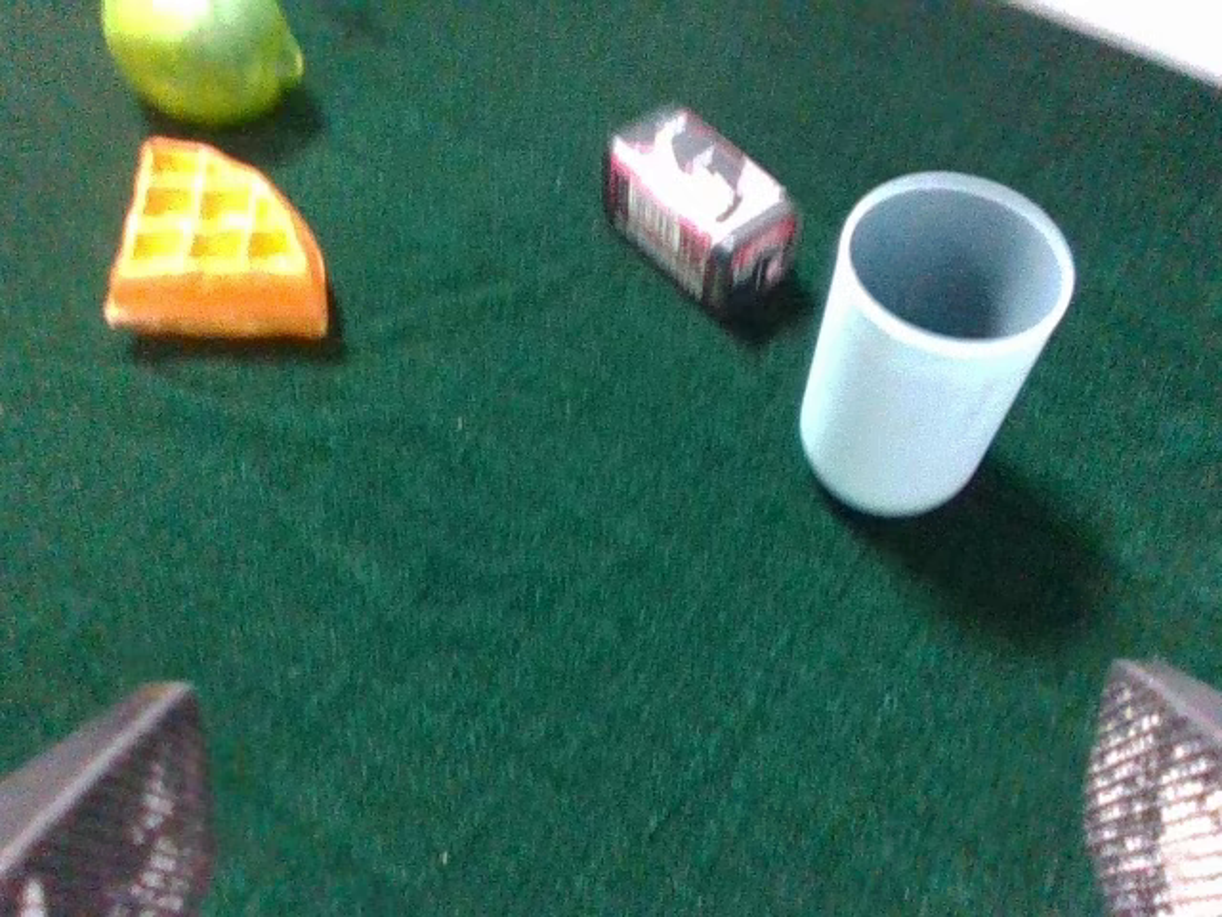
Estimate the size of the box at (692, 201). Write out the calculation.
Physical size ≈ 9.2 cm
Endpoints: (615, 132), (780, 280)
Size in the image = √((780 - 615)² + (280 - 132)²) = 222 px
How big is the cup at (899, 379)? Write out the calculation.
Physical size ≈ 12.1 cm
Endpoints: (839, 500), (997, 184)
Size in the image = √((997 - 839)² + (500 - 184)²) = 353 px
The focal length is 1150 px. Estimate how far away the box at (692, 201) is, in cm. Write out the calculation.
Distance = focal length × physical size / size in the image = 1150 × 9.2 / 222 = 47.7 cm
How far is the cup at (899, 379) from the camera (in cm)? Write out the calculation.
Distance = focal length × physical size / size in the image = 1150 × 12.1 / 353 = 39.4 cm
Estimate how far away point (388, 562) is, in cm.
41.3
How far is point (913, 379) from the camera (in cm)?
35.7
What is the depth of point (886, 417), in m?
0.38
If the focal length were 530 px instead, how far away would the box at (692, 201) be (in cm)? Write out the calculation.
Distance = focal length × physical size / size in the image = 530 × 9.2 / 222 = 22.0 cm
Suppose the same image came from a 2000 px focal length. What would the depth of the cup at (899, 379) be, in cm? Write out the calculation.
Distance = focal length × physical size / size in the image = 2000 × 12.1 / 353 = 68.6 cm
